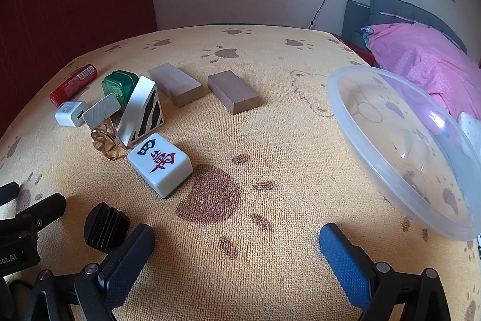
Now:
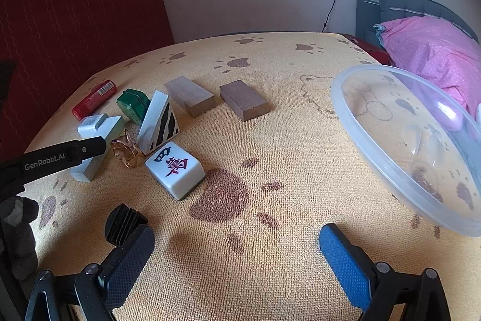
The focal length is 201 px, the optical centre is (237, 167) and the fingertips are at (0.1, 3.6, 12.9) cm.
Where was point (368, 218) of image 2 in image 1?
[362, 221]
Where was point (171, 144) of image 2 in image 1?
[157, 135]
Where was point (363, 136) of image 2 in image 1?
[359, 136]
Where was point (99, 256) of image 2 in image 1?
[79, 259]
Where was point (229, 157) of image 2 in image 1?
[218, 152]
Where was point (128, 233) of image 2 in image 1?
[111, 235]
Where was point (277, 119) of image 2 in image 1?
[268, 114]
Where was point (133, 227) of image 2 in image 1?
[115, 229]
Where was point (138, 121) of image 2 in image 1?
[122, 107]
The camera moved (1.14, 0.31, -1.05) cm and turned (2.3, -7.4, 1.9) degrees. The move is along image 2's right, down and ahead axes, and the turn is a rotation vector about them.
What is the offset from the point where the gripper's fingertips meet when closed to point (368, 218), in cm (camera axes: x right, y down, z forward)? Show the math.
Match in image 1: (362, 221)
Lens distortion: large, but it has little effect on this depth
With the camera's turn undone = (362, 221) rotated by (-2.3, 7.4, -1.9) degrees = (405, 230)
Shift in x = 405 − 368 = 37 px
Pixels from centre = 405 − 237 = 168 px
Depth = (focal length × move right − pixels from centre × move ahead) / shift = (201 × 1.14 − 168 × (-1.05)) / 37 = (229.14 − (-176.4)) / 37 = 405.54 / 37 = 11.0 cm
Right of the camera ≈ 8.7 cm
Down from the camera ≈ 3.4 cm
Offset = (right, down, depth) − fingertips = (8.7, 3.4, 11.0) − (0.1, 3.6, 12.9) = (8.6, -0.2, -1.9) cm
Would the fingertips close on that exact spot? no
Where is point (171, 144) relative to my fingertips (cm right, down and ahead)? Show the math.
Match in image 1: (157, 135)
Lens distortion: too large to triangulate
Estimated depth ≈ 15.3 cm
Right of the camera ≈ -5.2 cm
Down from the camera ≈ -1.9 cm
Offset = (right, down, depth) − fingertips = (-5.2, -1.9, 15.3) − (0.1, 3.6, 12.9) = (-5.3, -5.5, 2.4) cm
Would the fingertips close on that exact spot? no
